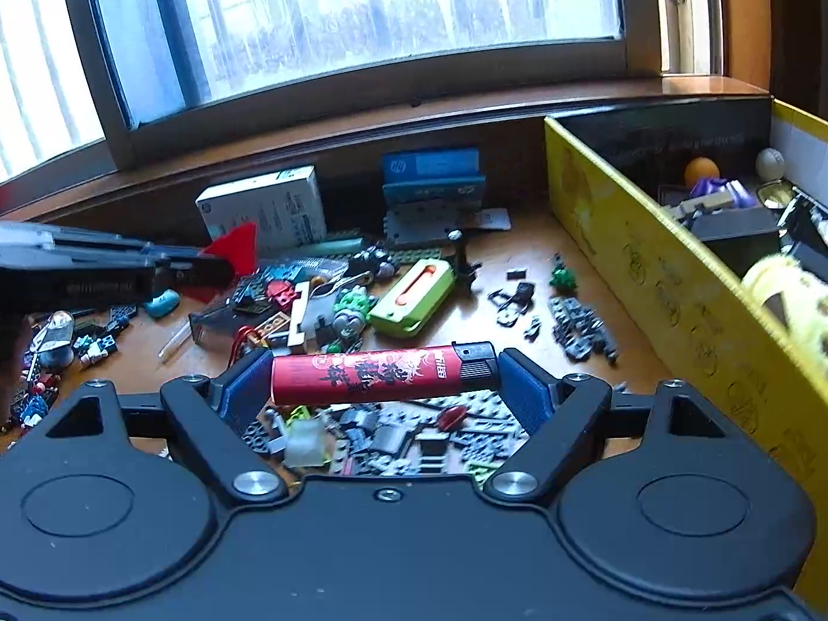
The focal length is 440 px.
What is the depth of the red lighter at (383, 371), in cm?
13.8
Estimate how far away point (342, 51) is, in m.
0.491
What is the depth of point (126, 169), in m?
0.526
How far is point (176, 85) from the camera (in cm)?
51.3
